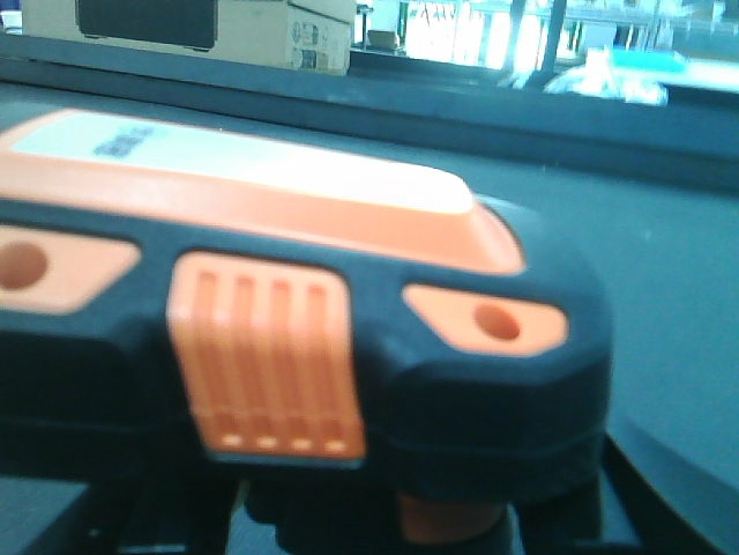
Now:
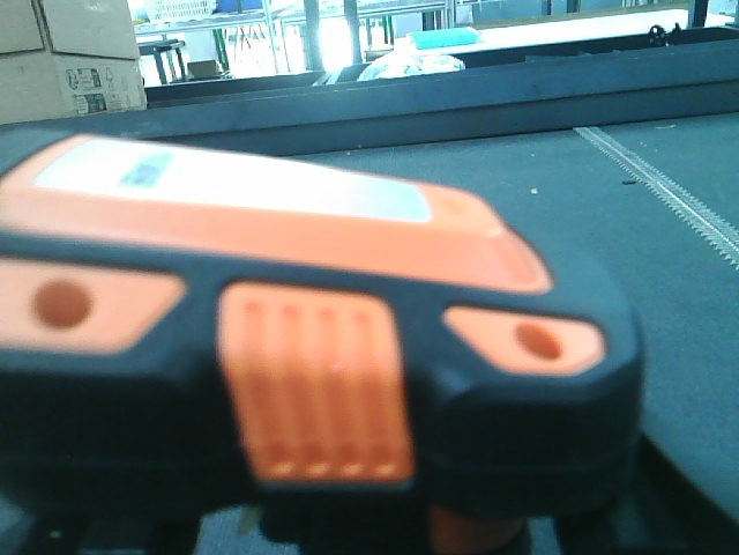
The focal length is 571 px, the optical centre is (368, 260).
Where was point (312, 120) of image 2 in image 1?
[515, 126]
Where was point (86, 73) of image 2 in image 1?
[308, 29]
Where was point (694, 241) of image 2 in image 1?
out of view
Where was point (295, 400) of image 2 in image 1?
moved
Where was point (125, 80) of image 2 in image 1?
[336, 42]
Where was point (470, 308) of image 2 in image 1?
moved
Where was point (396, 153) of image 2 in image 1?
[596, 181]
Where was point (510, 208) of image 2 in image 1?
[731, 280]
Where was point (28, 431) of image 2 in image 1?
out of view
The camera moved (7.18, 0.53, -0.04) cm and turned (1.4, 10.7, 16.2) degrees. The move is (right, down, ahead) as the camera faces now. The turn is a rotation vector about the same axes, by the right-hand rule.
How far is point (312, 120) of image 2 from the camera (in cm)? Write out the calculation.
Match in image 1: (515, 126)
Lens distortion: small
With the camera's turn undone = (515, 126) rotated by (-1.4, -10.7, -16.2) degrees = (367, 124)
Disparity in x = 367 − 312 = 55 px
Pixels from centre = 367 − 368 = -1 px
Depth = (focal length × move right − pixels from centre × move ahead) / disparity = (571 × 7.18 − (-1) × (-0.04)) / 55 = (4099.78 − 0.04) / 55 = 4099.74 / 55 = 74.5 cm
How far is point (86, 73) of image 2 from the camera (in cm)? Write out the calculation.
Match in image 1: (308, 29)
Lens distortion: small
With the camera's turn undone = (308, 29) rotated by (-1.4, -10.7, -16.2) degrees = (135, 76)
Disparity in x = 135 − 86 = 49 px
Pixels from centre = 135 − 368 = -233 px
Depth = (focal length × move right − pixels from centre × move ahead) / disparity = (571 × 7.18 − (-233) × (-0.04)) / 49 = (4099.78 − 9.32) / 49 = 4090.46 / 49 = 83.5 cm
